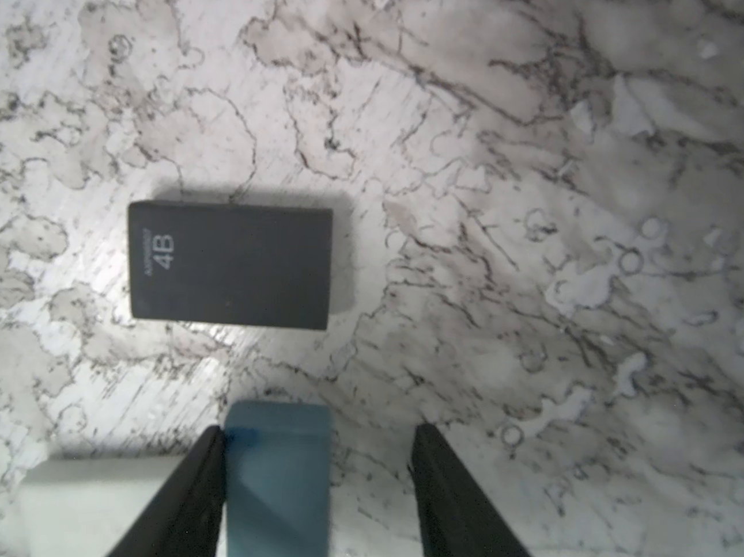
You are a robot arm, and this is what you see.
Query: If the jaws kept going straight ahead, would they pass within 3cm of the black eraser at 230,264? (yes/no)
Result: No
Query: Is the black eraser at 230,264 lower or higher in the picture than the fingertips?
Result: Higher
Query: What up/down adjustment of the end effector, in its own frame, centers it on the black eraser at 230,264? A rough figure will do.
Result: 0.04m up
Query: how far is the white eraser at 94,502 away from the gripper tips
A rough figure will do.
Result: 0.06m
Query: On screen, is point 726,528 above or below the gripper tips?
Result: Below
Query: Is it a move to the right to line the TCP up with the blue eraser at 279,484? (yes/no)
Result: No
